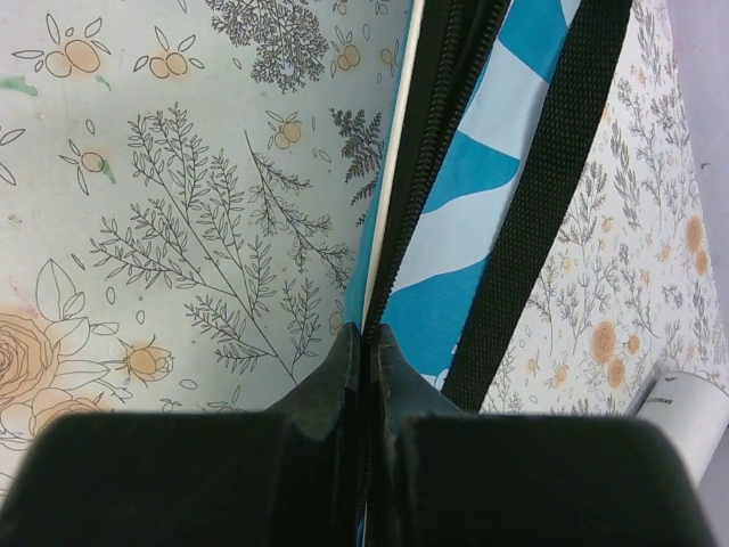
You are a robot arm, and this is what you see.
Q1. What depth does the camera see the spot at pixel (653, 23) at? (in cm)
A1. Roughly 42.1 cm from the viewpoint.

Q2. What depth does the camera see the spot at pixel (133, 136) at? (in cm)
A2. Roughly 19.5 cm from the viewpoint.

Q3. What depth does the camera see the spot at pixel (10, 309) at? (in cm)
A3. Roughly 17.6 cm from the viewpoint.

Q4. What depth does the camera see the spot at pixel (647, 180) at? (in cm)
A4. Roughly 43.4 cm from the viewpoint.

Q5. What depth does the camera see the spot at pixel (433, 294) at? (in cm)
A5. Roughly 18.3 cm from the viewpoint.

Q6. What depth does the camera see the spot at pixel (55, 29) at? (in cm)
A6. Roughly 17.7 cm from the viewpoint.

